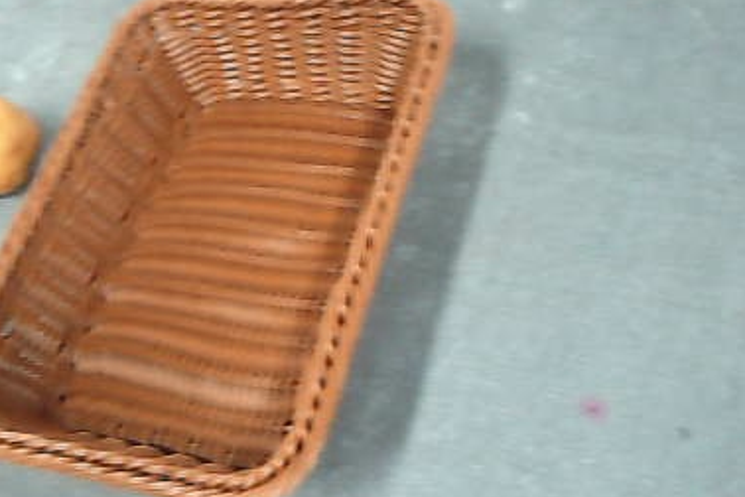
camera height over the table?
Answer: 37.5cm
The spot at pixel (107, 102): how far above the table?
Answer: 5.7cm
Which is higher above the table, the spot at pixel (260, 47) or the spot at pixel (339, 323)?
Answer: the spot at pixel (339, 323)
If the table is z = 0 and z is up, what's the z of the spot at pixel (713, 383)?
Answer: 0.0cm
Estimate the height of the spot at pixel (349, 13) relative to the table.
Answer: 6.0cm
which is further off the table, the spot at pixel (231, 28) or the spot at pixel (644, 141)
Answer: the spot at pixel (231, 28)
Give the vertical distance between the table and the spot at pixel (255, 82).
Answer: 1.9cm
